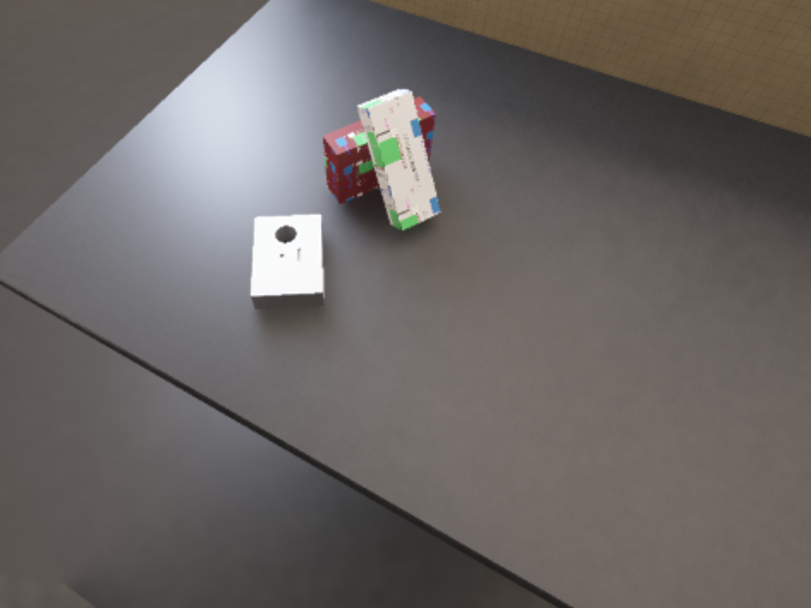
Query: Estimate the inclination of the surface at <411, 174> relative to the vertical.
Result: 34°
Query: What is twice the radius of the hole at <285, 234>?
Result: 27 mm
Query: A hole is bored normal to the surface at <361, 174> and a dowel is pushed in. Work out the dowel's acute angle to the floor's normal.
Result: 90°
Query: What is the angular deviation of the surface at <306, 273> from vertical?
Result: 90°
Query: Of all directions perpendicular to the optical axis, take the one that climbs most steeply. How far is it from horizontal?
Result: 29°
